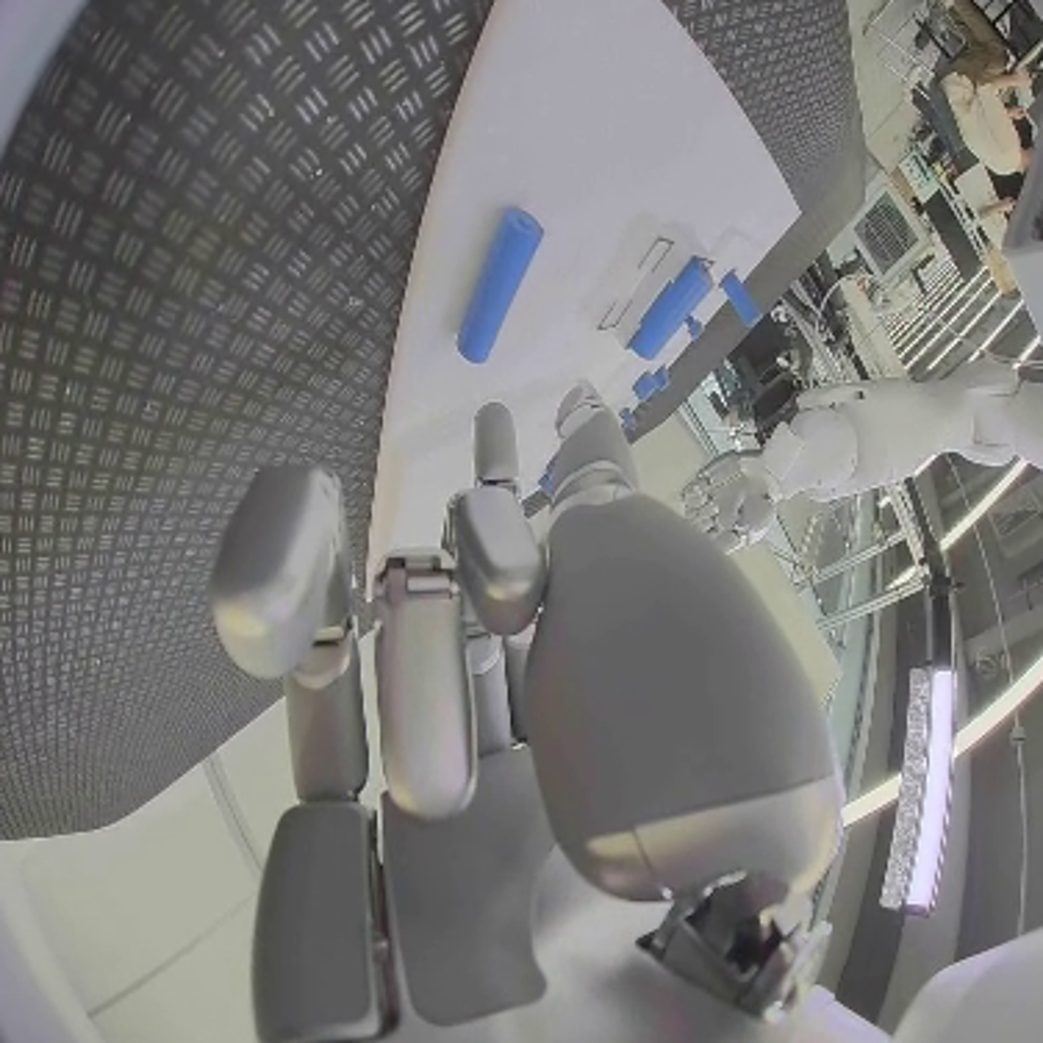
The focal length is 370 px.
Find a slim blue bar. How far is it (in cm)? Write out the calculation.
Location: (497, 281)
Opposite edges: (463, 356), (527, 214)
Apparent span = sqrt((527 - 463)**2 + (356 - 214)**2) = 156 px
True span ~ 4.9 cm
Depth = focal length * true span / apparent span = 370 * 4.9 / 156 = 11.6 cm
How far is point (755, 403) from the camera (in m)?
1.717
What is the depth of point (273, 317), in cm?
8.1
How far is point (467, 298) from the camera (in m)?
0.129
